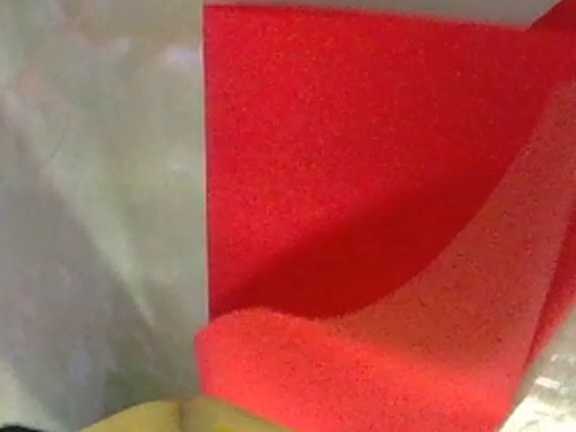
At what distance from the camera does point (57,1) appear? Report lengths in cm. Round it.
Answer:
Somewhere near 18 centimetres.
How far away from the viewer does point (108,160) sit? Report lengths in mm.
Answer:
Somewhere near 178 millimetres.
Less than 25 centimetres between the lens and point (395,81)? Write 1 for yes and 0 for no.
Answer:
1
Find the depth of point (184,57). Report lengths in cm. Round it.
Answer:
15 centimetres, roughly.
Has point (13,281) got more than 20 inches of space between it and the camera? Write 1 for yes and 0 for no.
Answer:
0
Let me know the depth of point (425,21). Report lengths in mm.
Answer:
Point (425,21) sits about 115 millimetres away.
